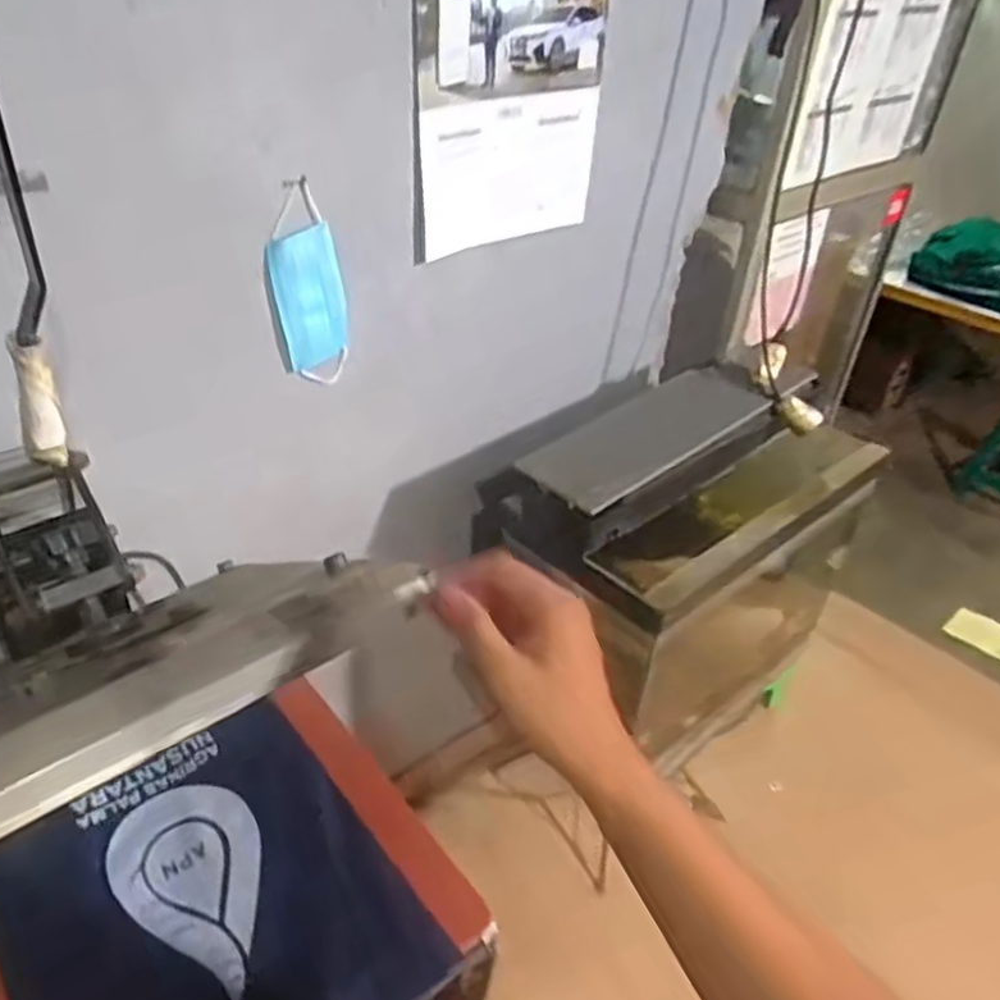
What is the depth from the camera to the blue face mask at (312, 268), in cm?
96.5
